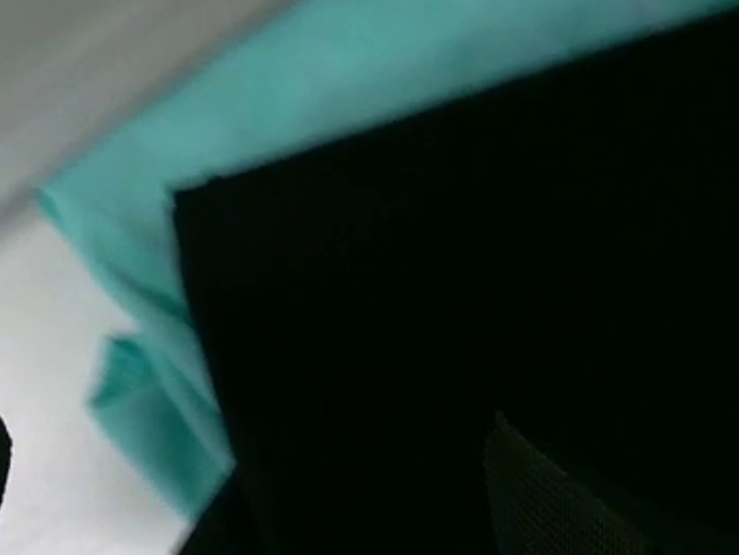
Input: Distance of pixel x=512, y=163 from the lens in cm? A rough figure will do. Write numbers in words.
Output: twenty centimetres
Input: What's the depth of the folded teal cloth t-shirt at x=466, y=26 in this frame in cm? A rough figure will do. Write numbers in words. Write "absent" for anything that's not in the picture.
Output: twenty-two centimetres
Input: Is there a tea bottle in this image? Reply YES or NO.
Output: NO
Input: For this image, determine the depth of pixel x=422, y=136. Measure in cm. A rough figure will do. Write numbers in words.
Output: twenty centimetres
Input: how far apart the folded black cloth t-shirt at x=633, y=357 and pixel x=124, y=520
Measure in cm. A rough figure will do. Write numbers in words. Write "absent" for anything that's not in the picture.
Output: fourteen centimetres
